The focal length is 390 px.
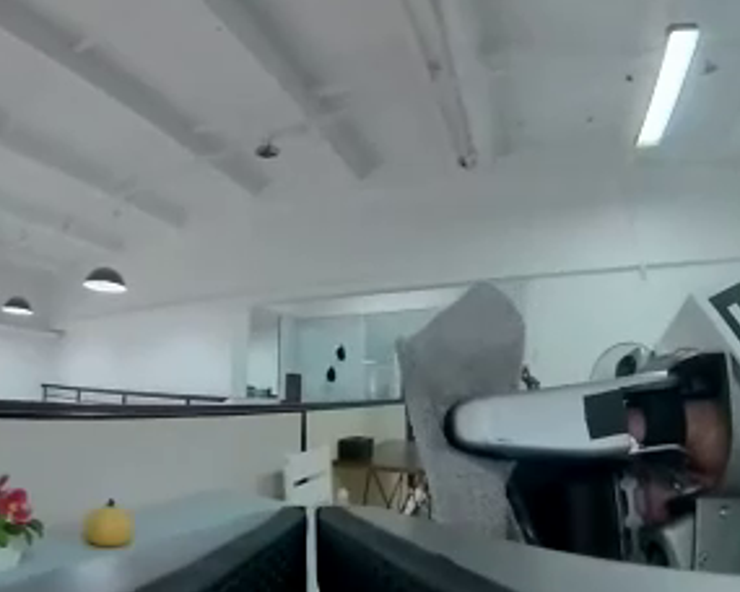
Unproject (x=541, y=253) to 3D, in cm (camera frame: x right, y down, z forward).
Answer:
(169.6, -42.6, 380.3)

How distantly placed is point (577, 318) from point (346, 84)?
2.999 m

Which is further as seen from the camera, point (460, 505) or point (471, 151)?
point (471, 151)

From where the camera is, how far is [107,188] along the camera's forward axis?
13.582 ft

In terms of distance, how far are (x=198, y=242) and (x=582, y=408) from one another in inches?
227.76

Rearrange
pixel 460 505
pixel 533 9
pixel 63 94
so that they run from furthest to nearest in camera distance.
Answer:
pixel 63 94
pixel 533 9
pixel 460 505

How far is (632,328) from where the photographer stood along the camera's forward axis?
3.382 meters

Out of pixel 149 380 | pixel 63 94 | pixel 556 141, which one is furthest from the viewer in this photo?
pixel 149 380

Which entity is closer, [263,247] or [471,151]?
[471,151]

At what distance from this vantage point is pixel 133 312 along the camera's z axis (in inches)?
205.85

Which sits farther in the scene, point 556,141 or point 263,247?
point 263,247

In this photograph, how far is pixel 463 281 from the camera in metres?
4.037

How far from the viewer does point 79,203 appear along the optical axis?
4.371 m

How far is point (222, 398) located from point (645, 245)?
16.583 ft

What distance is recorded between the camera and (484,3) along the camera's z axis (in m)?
2.375

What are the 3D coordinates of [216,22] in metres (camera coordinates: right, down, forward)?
(-0.988, -1.919, 2.266)

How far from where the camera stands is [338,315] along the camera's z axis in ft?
19.844

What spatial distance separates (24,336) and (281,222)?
15.106 feet

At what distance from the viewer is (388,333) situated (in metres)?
5.779

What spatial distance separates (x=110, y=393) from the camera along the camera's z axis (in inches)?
190.45

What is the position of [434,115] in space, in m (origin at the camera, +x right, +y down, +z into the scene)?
(0.655, -1.738, 3.648)

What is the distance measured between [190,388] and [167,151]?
120.01 inches

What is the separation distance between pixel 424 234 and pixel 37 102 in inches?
166.80
